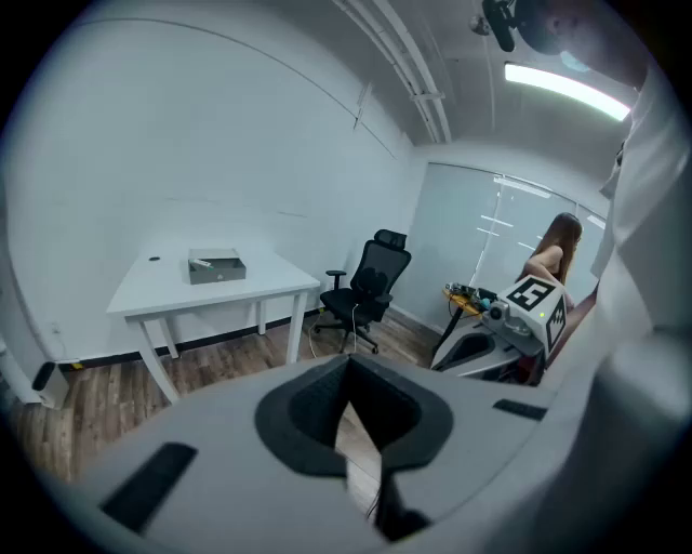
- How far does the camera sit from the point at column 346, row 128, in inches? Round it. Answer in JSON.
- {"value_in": 47}
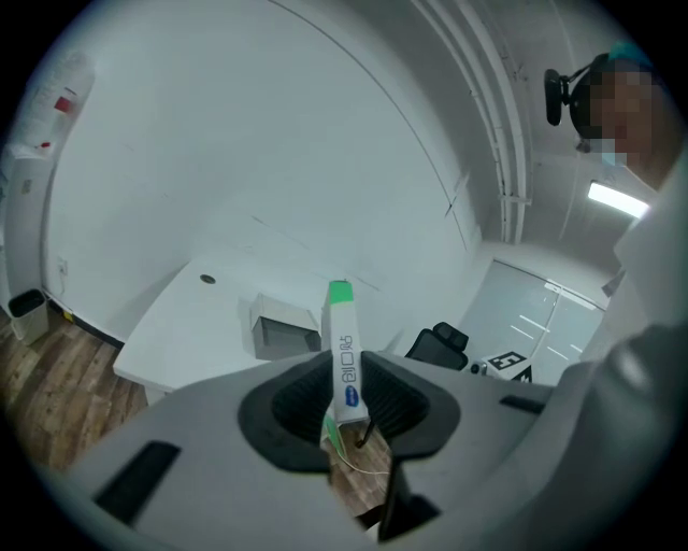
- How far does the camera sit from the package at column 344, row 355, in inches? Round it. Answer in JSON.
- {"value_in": 4}
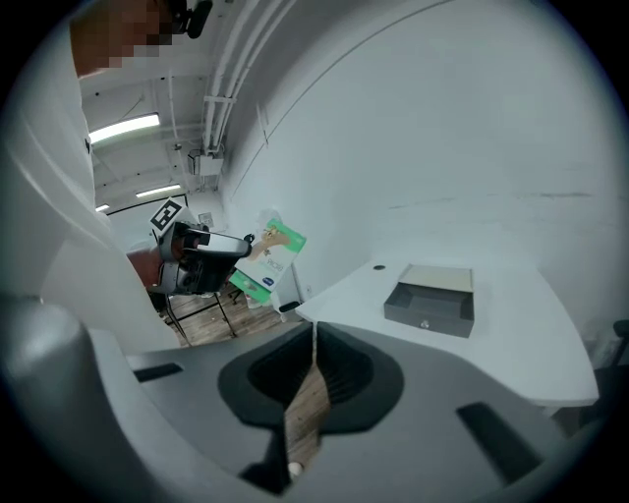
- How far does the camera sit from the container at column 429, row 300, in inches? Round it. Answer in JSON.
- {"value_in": 15}
